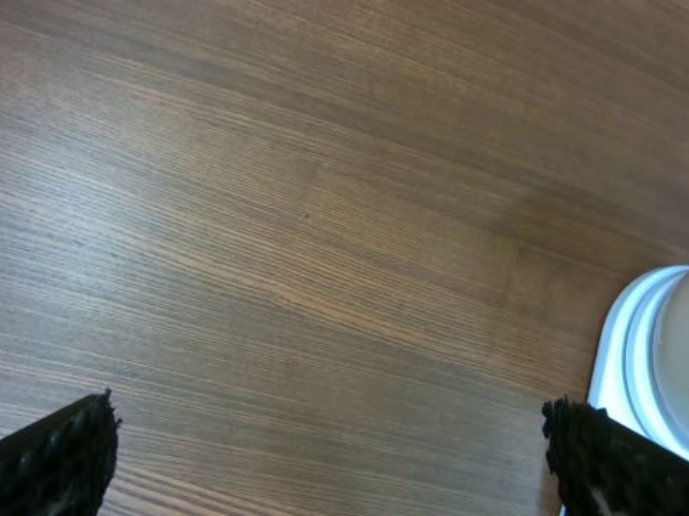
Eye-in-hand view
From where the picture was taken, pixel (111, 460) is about 9.5 cm away.
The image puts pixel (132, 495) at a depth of 27.4 cm.
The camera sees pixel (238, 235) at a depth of 30.4 cm.
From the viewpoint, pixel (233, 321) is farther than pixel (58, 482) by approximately 21.9 cm.
